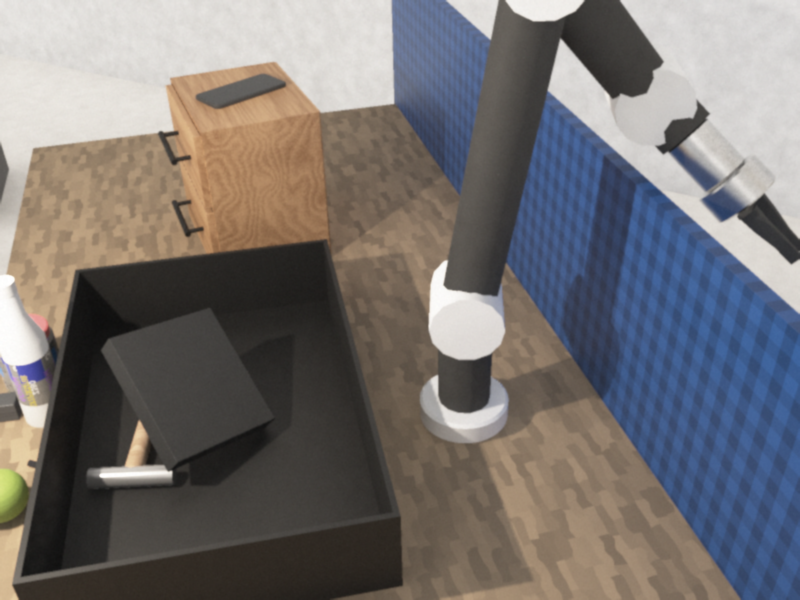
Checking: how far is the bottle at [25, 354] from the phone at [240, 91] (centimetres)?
Approximately 59.1 centimetres
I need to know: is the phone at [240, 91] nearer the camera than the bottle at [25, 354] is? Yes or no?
No
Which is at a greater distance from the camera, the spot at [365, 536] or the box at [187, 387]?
The box at [187, 387]
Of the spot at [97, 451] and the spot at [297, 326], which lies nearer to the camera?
The spot at [97, 451]
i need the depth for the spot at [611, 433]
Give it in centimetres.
Approximately 118.2 centimetres
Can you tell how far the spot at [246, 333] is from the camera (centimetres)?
Approximately 138.6 centimetres
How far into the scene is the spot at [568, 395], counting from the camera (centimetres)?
Approximately 124.9 centimetres
